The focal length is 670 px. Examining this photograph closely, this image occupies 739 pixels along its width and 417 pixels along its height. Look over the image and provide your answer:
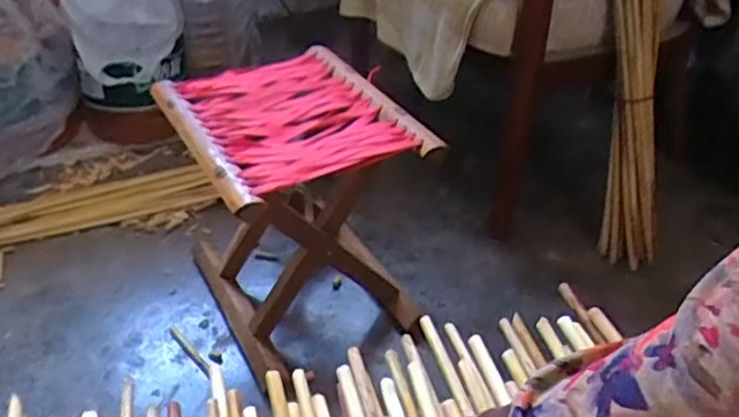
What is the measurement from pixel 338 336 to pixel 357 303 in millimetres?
59

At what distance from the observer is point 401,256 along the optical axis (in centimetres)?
105.4

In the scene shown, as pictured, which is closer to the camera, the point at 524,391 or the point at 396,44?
the point at 524,391

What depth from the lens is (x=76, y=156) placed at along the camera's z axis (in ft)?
4.071

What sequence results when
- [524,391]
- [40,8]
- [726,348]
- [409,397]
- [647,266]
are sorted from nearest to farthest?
[726,348]
[524,391]
[409,397]
[647,266]
[40,8]

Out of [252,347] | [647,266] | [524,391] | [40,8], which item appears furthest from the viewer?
[40,8]

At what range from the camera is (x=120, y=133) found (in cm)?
125.5

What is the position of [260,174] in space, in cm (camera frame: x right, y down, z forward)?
(-11.8, -3.7, 73.0)

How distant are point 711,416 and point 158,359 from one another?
2.657ft

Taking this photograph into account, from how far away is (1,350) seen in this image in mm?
894

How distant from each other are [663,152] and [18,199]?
3.540ft

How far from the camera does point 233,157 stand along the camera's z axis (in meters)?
0.754

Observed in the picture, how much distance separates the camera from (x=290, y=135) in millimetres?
804

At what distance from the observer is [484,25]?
88.6cm

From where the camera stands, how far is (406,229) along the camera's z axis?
3.588 feet

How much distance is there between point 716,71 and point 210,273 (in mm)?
836

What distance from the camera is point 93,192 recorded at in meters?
1.137

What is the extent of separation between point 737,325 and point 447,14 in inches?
30.28

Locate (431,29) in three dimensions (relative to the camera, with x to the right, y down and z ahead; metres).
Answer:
(0.088, -0.256, 0.960)

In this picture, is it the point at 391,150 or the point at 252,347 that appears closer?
the point at 391,150

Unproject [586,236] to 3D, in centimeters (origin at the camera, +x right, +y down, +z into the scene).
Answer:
(34.4, 4.5, 106.4)

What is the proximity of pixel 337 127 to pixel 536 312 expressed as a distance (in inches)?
14.61

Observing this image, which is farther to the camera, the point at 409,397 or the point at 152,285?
the point at 152,285
